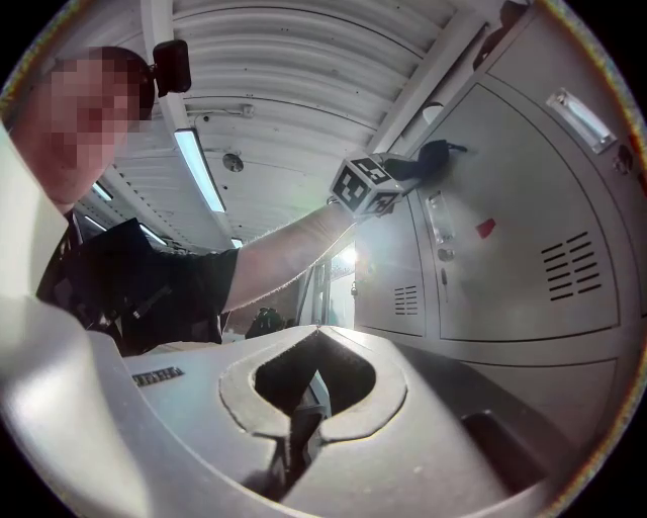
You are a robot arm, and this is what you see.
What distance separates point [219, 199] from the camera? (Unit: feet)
5.1 feet
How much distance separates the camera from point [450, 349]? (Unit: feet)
0.6 feet
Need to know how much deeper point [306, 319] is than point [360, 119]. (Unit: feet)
8.3 feet
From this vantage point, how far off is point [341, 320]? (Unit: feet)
7.9 feet
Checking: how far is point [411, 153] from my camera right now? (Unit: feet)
1.1 feet
